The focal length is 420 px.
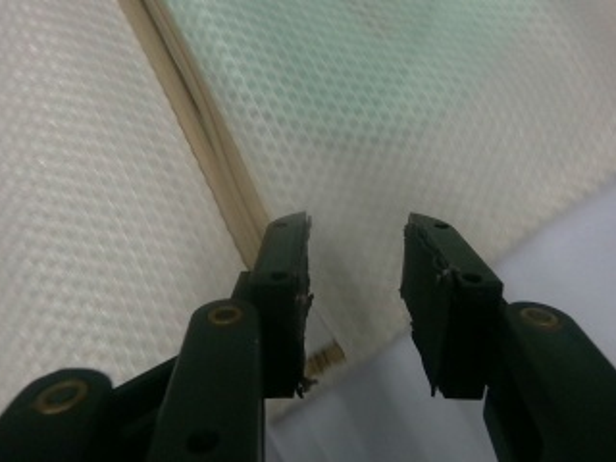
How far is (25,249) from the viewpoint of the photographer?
12.9 cm

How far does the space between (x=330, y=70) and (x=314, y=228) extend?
59 millimetres

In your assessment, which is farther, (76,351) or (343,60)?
(343,60)

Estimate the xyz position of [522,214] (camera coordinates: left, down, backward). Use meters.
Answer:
(-0.075, -0.006, -0.144)

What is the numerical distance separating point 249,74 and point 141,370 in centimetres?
10.0

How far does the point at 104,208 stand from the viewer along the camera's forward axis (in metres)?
0.13

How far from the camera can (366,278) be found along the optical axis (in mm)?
134

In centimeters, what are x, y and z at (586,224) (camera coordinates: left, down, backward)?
(-9.9, -0.2, -14.6)

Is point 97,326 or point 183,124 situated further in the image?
point 183,124

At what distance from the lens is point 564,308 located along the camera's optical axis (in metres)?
0.14

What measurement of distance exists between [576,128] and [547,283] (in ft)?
0.20

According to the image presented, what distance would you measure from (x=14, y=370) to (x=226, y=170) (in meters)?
0.08

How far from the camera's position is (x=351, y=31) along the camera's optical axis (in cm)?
15.6

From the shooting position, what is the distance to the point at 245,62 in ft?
0.47

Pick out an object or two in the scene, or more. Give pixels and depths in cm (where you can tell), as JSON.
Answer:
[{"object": "zipper", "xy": [197, 135], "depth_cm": 14.0}, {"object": "mesh", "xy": [447, 106]}]

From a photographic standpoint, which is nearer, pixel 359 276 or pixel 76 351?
pixel 76 351

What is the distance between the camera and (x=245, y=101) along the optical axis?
0.467 ft

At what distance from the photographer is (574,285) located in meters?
0.14
